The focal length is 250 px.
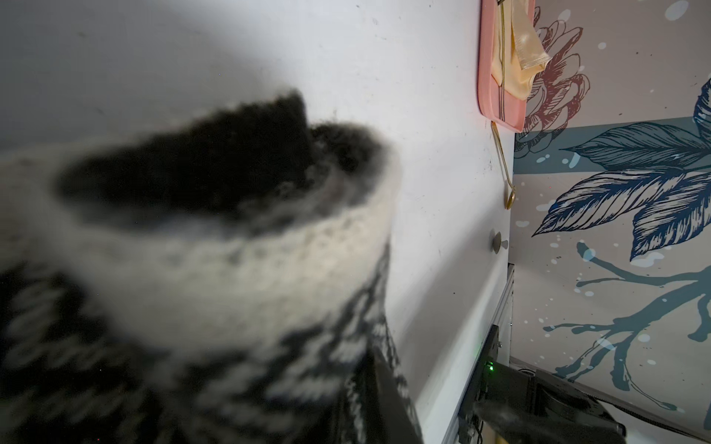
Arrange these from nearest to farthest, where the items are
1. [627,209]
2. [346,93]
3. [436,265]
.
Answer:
[346,93], [436,265], [627,209]

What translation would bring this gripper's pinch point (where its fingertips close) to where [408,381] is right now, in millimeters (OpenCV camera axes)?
(45, 76, 109)

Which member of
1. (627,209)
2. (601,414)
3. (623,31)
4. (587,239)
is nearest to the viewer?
(601,414)

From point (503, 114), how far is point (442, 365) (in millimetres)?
325

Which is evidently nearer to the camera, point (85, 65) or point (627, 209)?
point (85, 65)

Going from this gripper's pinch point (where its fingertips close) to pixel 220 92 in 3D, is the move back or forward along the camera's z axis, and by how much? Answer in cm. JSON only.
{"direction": "back", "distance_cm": 1.7}

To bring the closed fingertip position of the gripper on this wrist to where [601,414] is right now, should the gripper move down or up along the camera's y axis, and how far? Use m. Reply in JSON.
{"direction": "down", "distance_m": 0.174}

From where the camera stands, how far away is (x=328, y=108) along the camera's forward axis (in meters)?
0.11

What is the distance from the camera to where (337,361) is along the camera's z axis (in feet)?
0.27

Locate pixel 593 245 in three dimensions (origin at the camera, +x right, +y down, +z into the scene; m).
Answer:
(0.509, 0.056, 0.529)

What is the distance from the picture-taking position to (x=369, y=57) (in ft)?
0.43

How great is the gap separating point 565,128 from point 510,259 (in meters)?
0.30

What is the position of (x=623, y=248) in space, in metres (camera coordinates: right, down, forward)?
(0.542, 0.060, 0.500)

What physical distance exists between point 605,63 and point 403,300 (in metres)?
0.58

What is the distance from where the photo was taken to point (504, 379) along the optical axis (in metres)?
0.38

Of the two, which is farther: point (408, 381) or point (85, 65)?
point (408, 381)

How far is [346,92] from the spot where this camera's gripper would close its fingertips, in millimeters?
111

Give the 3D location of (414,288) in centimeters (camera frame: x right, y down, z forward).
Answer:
(4.9, 5.3, 19.9)

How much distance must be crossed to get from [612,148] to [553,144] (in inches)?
3.57

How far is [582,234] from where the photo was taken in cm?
53.6

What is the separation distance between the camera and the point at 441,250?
0.24 m

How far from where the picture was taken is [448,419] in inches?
11.98

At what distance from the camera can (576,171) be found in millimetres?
514

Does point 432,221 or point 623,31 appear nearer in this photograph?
point 432,221

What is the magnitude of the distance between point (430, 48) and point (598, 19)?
499 mm

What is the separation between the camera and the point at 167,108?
6.8 centimetres
